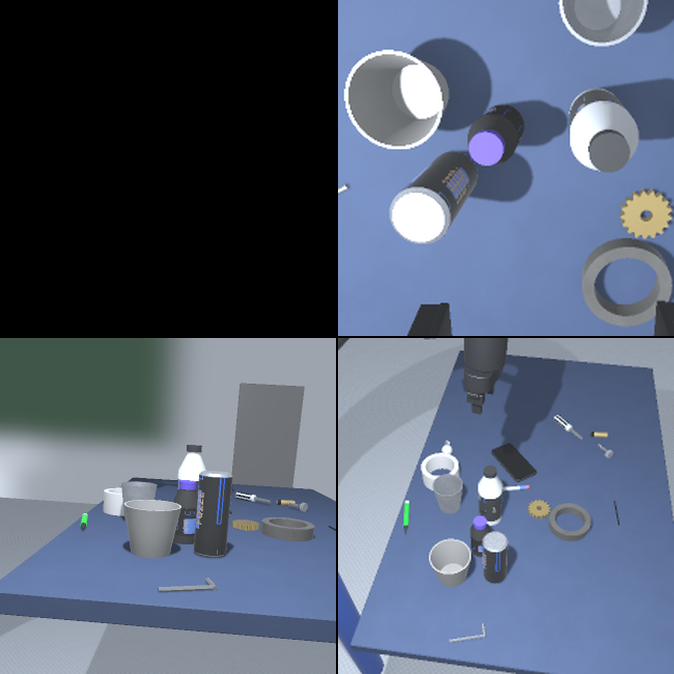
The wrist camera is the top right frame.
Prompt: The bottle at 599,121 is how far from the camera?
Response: 35.4cm

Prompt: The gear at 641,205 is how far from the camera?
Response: 49.9cm

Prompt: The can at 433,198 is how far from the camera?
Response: 39.5cm

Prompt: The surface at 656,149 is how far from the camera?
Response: 49.0cm

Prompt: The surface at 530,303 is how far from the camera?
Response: 56.3cm

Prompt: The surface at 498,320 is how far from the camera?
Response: 57.6cm

